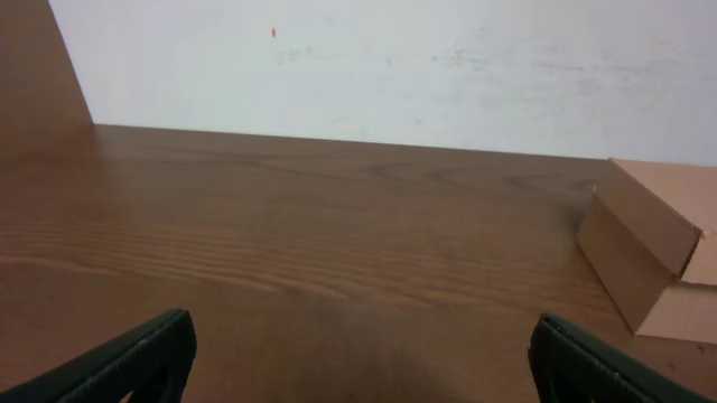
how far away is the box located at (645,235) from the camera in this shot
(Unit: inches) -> 11 inches.
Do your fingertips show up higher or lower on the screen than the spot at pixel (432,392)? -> The fingertips are higher in the photo.
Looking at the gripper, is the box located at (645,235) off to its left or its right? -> From what I can see, right.
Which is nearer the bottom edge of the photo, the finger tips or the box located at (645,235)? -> The finger tips are closer to the bottom edge than the box located at (645,235).
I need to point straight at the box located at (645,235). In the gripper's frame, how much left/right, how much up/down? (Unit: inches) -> Move the gripper 9 inches right and 3 inches down.
